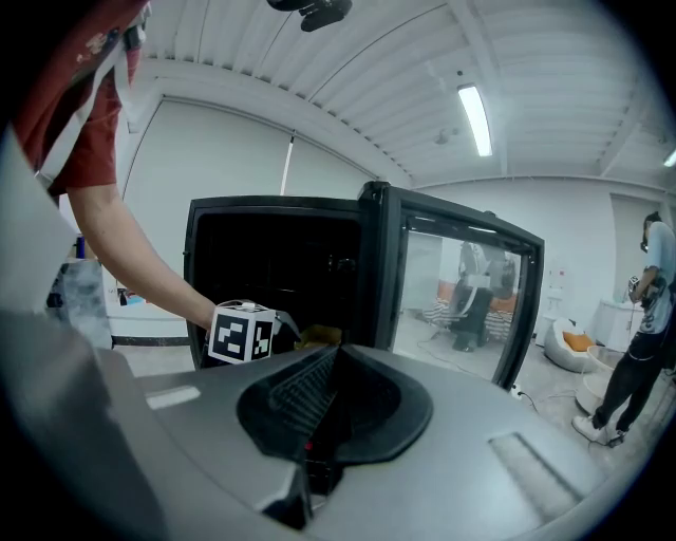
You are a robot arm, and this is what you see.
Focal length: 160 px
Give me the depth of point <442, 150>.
2.02 m
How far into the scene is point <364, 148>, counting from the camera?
2.22 m
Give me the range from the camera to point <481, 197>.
2.20 m
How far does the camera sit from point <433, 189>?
2.87 m
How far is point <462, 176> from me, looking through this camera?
2.34 m
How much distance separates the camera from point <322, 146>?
1.99 m
